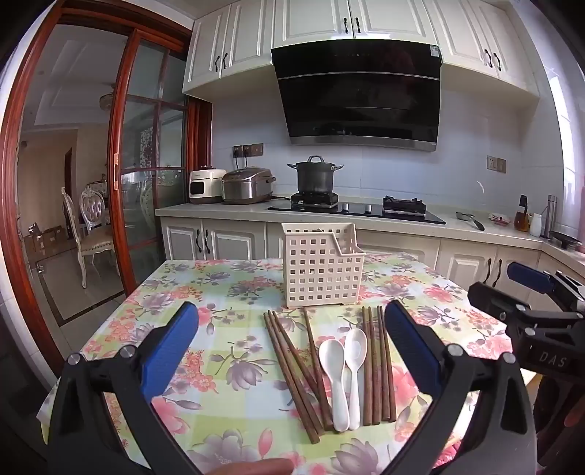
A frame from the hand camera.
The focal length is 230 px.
How far is the brown wooden chopstick at pixel column 291, row 380 from where the picture was taken? [centimeters] Number only. Answer: 24.3
How far is the pot at pixel column 313, row 175 from where the picture was taken? [centimeters] Number only. Answer: 108.1
How far is the basket from where the picture was taken? [centimeters] Number only. Answer: 38.8
Estimate the basket's real width, not how big it looks in the image. [centimeters] Number only. Answer: 14.5
Work out how far the basket at pixel column 324, row 259 is from the brown wooden chopstick at pixel column 291, row 380. [centimeters] Number only. Answer: 21.0
